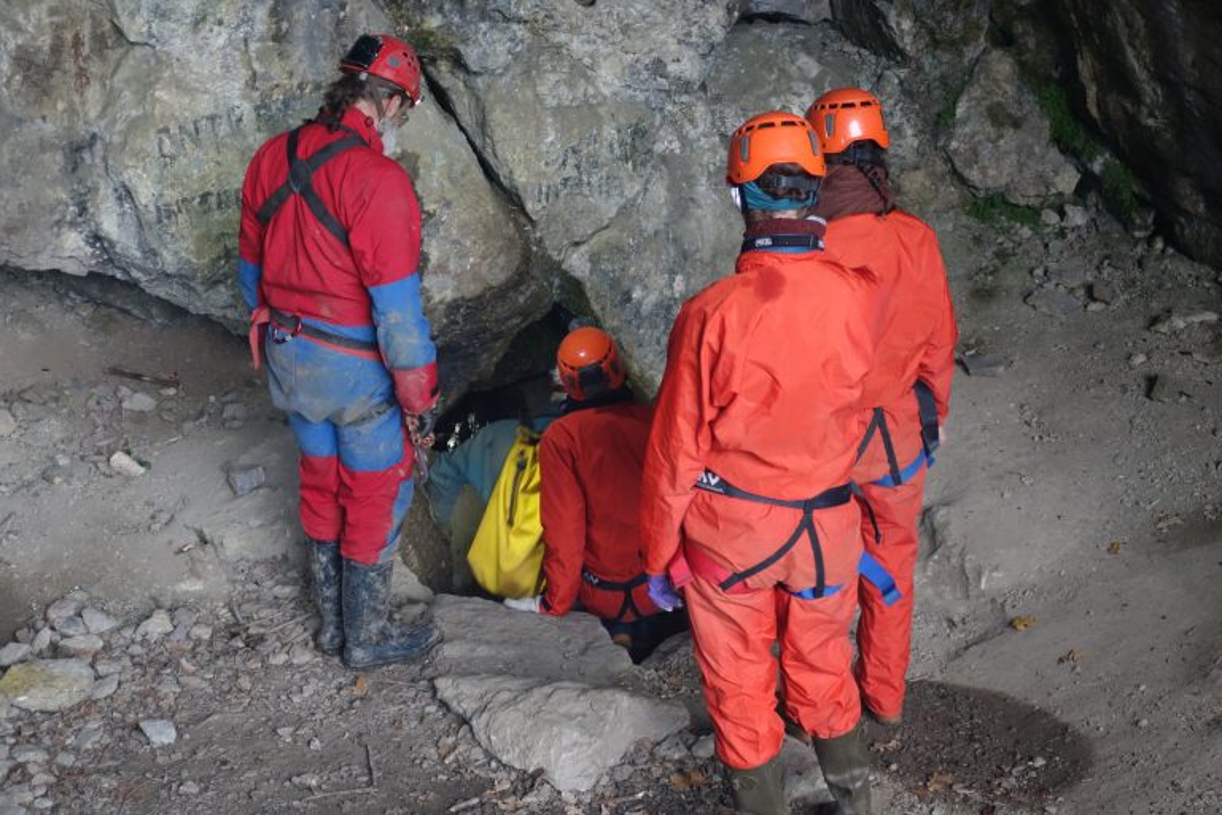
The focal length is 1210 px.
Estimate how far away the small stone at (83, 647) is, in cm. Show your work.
Endpoints: (58, 649), (103, 642)
True size ≈ 18.5 cm
Apparent size = √((103 - 58)² + (649 - 642)²) = 46 px
Distance from the camera = focal length · true size / apparent size = 1210 · 18.5 / 46 = 486.6 cm
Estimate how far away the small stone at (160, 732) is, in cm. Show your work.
Endpoints: (140, 730), (177, 730)
True size ≈ 13.6 cm
Apparent size = 177 - 140 = 37 px
Distance from the camera = focal length · true size / apparent size = 1210 · 13.6 / 37 = 444.8 cm
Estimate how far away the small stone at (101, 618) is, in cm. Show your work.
Endpoints: (82, 621), (117, 621)
True size ≈ 14.5 cm
Apparent size = 117 - 82 = 35 px
Distance from the camera = focal length · true size / apparent size = 1210 · 14.5 / 35 = 501.3 cm
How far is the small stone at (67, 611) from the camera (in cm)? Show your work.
Endpoints: (45, 620), (84, 596)
True size ≈ 19.2 cm
Apparent size = √((84 - 45)² + (620 - 596)²) = 46 px
Distance from the camera = focal length · true size / apparent size = 1210 · 19.2 / 46 = 505.0 cm
